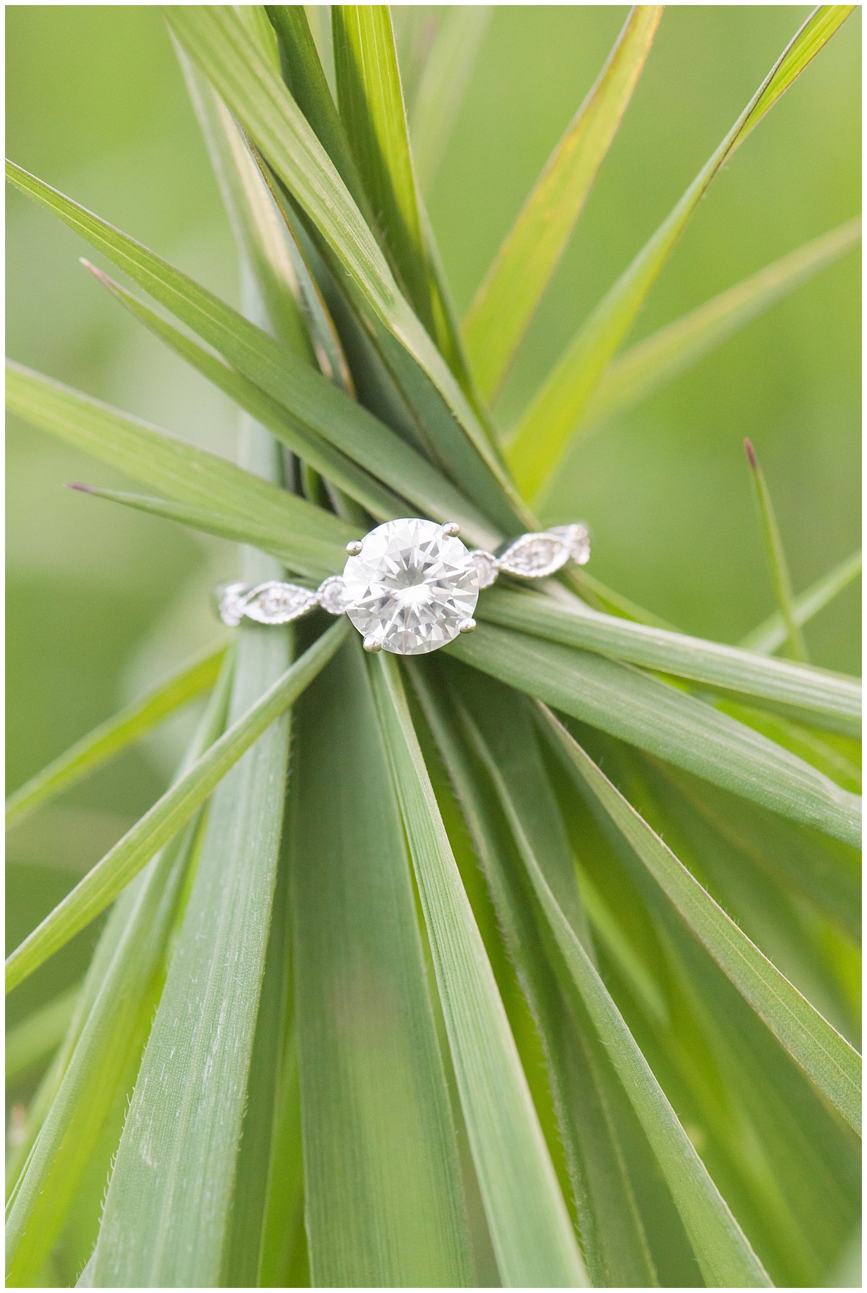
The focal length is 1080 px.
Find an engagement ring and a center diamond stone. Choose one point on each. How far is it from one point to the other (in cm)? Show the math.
Engagement ring: at (409, 584), depth: about 5.7 cm
Center diamond stone: at (410, 586), depth: about 5.7 cm
Offset across the image: about 0.0 cm
Depth offset = 5.7 - 5.7 = 0.0 cm
Straight-line distance = sqrt(offset across the image^2 + depth offset^2) = sqrt(0.0^2 + 0.0^2) = 0.0 cm
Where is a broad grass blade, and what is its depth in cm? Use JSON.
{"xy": [210, 1002], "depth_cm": 5.2}
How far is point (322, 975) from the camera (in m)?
0.06
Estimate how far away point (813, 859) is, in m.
0.07
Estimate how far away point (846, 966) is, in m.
0.08
